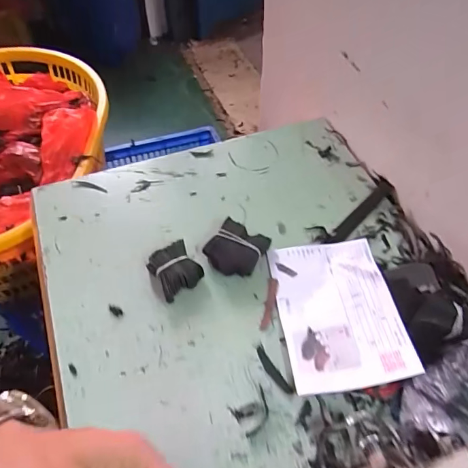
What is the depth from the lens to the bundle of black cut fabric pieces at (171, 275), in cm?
57.9
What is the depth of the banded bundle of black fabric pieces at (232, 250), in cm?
60.3
